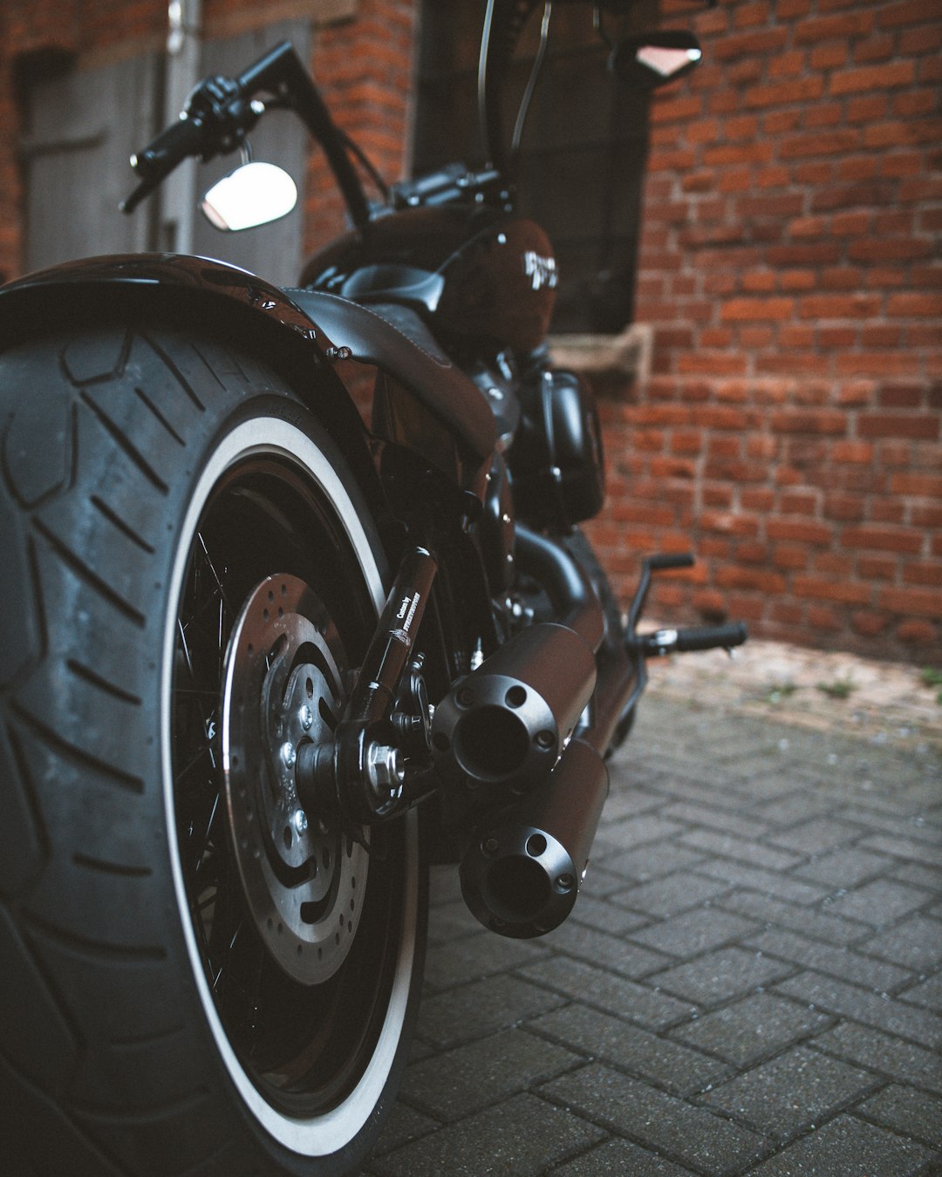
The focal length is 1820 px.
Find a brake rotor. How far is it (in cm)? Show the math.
Location: (264, 787)
Edges: (271, 579), (306, 982)
Size in pixels = sqrt((306 - 271)**2 + (982 - 579)**2) = 405 px
Physical size ~ 32.1 cm
Distance = focal length * physical size / size in pixels = 1820 * 32.1 / 405 = 144.3 cm
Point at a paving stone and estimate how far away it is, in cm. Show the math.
Location: (631, 1049)
Edges: (535, 1018), (719, 1079)
Size in pixels = sqrt((719 - 535)**2 + (1079 - 1018)**2) = 194 px
Physical size ~ 18.9 cm
Distance = focal length * physical size / size in pixels = 1820 * 18.9 / 194 = 177.3 cm
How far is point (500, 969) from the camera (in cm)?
195.8
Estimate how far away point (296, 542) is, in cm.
156.1
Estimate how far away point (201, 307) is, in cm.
139.8
